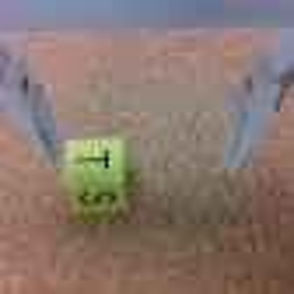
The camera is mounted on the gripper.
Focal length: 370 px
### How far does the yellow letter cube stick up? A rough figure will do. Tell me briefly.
I'd say 3 centimetres.

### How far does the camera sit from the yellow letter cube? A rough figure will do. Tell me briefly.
Roughly 21 centimetres.

